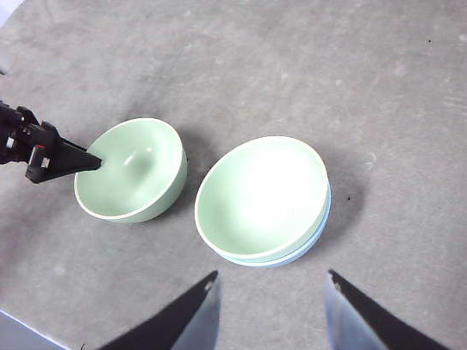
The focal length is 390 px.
What left-right shift would put the TCP in line with the green bowl at (140,178), in inches? No need to be exact.
Answer:
left: 7 inches
how far ahead along the gripper direction is the green bowl at (140,178)
Give it in inches. No need to be exact.
Answer:
14 inches
How far ahead, along the approach direction, is the top bowl at (262,197) from the gripper fingers, in inches? No need to be exact.
Answer:
12 inches
Does the top bowl at (262,197) appear on the right-hand side relative to the gripper?
Answer:
no
